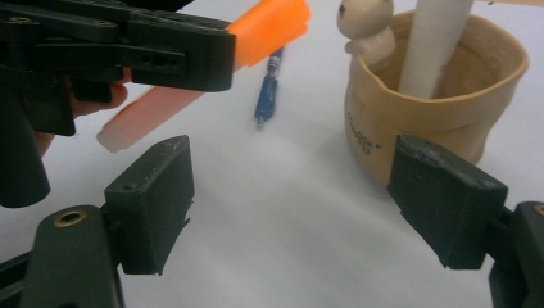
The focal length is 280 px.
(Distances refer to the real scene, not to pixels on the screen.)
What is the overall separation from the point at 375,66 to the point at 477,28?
53 mm

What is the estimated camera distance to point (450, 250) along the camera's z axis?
0.07 m

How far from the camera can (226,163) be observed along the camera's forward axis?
21.8 centimetres

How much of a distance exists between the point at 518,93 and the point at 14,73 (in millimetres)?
282

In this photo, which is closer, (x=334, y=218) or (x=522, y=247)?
(x=522, y=247)

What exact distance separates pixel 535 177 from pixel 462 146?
67 millimetres

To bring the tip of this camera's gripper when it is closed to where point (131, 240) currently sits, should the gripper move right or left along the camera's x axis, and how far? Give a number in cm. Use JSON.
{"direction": "left", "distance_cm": 4.3}

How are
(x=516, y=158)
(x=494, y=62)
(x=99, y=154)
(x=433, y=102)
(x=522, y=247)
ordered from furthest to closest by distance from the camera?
(x=99, y=154) > (x=516, y=158) > (x=494, y=62) > (x=433, y=102) > (x=522, y=247)

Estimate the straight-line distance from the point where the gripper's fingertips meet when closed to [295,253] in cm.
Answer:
7.1

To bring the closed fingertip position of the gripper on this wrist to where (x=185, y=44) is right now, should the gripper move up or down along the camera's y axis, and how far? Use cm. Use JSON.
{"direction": "up", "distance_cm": 4.8}

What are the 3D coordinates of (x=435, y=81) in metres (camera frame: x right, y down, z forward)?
(0.089, -0.039, 0.151)

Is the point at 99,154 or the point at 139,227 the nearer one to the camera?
the point at 139,227

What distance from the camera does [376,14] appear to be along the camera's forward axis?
128 mm

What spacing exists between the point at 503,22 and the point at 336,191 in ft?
0.76

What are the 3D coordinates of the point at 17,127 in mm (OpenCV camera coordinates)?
(-119, -12, 130)

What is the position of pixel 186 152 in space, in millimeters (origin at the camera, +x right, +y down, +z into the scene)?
(-27, -1, 90)

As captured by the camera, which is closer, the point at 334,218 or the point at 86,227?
the point at 86,227

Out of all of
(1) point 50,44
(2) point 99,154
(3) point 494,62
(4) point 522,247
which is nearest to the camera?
(4) point 522,247

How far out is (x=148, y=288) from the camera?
16.7 cm

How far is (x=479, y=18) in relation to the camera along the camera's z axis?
13.6 cm

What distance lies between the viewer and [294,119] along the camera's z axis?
0.23 m

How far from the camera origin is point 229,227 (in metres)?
0.18

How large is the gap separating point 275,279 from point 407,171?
0.10 meters

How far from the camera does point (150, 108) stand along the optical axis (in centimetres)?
12.7

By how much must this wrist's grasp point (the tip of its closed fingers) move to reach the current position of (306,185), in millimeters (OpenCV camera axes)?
(14, 15, 77)

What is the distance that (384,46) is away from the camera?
137 mm

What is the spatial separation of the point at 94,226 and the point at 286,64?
0.26 m
